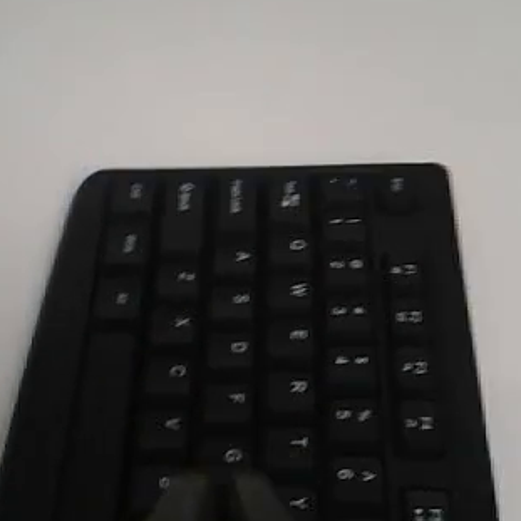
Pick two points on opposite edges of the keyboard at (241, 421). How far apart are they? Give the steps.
Physical size ≈ 14.5 cm
Endpoints: (15, 415), (483, 429)
Size in pixels = √((483 − 15)² + (429 − 415)²) = 468 px
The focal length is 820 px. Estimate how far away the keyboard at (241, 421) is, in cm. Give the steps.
Distance = focal length × physical size / size in pixels = 820 × 14.5 / 468 = 25.4 cm
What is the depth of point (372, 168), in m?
0.31
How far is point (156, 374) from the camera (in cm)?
26.1
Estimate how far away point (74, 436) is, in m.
0.25
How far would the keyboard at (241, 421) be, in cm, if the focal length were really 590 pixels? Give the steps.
Distance = focal length × physical size / size in pixels = 590 × 14.5 / 468 = 18.3 cm
